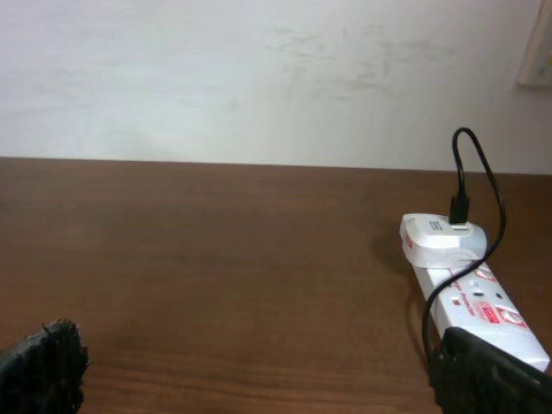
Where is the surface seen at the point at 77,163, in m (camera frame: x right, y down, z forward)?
(-0.339, -0.074, 0.623)

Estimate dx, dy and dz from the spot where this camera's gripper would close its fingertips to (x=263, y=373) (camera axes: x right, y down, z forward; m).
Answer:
(-0.006, 0.091, 0.187)

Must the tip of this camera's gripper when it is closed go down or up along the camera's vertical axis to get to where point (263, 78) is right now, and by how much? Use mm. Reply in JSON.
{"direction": "up", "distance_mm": 227}

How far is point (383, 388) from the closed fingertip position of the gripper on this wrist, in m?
0.220

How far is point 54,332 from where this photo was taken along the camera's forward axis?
8.2cm

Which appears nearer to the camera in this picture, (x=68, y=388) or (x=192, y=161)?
(x=68, y=388)

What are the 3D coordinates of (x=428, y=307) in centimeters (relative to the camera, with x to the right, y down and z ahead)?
(13.2, 8.7, 32.7)

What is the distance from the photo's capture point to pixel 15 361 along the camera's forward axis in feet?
0.228

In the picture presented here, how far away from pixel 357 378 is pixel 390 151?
1.354ft

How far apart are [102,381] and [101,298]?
0.308ft

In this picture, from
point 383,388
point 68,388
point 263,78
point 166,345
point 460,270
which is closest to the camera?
point 68,388

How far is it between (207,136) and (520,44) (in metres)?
0.471

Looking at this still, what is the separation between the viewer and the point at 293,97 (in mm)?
571

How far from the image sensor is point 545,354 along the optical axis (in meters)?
0.280

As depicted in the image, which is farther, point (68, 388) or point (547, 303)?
point (547, 303)

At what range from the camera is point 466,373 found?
0.084 m

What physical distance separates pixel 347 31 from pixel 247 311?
409 mm

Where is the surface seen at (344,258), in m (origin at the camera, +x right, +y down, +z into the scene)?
(0.074, 0.056, 0.409)

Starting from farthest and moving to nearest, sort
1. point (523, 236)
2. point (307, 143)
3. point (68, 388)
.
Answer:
point (307, 143) > point (523, 236) > point (68, 388)

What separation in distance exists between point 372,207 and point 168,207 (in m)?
0.274

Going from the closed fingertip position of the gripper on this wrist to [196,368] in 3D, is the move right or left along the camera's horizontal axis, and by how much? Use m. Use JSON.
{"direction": "left", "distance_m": 0.058}

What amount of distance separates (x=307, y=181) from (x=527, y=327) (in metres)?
0.343

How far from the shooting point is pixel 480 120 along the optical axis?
22.75 inches

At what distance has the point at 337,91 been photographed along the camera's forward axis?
56.5 centimetres

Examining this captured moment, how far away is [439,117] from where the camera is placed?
57.8 cm

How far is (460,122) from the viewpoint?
0.581m

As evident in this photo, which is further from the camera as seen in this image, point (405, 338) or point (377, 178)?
point (377, 178)
